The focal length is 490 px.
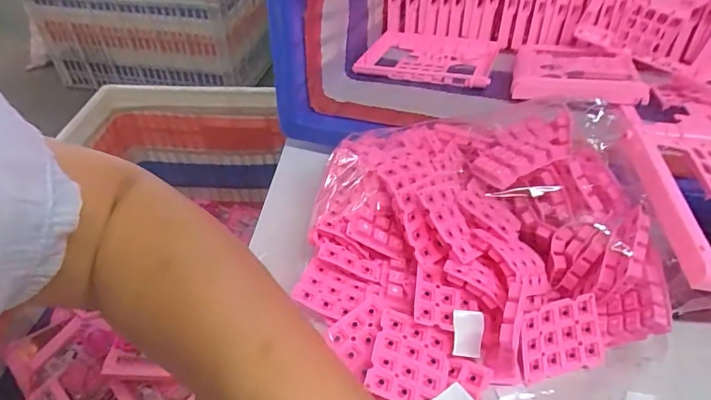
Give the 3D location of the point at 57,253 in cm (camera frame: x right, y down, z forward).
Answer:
(-14.7, 2.7, 24.1)

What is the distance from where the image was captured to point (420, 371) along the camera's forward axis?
31.0 cm

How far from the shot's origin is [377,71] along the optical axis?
23.81 inches

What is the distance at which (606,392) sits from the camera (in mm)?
323

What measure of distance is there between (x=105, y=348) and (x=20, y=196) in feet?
2.58

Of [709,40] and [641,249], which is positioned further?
[709,40]

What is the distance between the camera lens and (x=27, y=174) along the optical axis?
0.22 meters

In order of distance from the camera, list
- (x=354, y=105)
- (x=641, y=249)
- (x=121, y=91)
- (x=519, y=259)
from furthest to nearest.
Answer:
(x=121, y=91) > (x=354, y=105) > (x=519, y=259) > (x=641, y=249)

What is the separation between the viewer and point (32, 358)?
84.6 cm

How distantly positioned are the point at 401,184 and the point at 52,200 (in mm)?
220

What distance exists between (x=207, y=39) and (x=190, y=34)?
70 mm

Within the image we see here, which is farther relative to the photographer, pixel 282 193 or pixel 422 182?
pixel 282 193

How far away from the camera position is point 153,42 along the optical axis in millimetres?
1833

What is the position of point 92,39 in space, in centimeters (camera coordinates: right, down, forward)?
(-101.0, -61.6, 187.9)

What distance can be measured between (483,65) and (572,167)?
13.17 inches

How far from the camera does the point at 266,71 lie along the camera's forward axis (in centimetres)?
186.9

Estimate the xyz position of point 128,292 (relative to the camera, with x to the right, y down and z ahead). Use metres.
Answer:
(-0.117, 0.048, 0.251)

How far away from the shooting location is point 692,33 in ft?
1.91

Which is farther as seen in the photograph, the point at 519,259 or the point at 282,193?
the point at 282,193

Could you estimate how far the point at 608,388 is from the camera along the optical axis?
32.6cm

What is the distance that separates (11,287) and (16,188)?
0.05 metres

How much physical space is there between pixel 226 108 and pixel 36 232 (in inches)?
38.67

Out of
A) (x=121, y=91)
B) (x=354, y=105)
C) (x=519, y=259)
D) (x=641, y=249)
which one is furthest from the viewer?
(x=121, y=91)
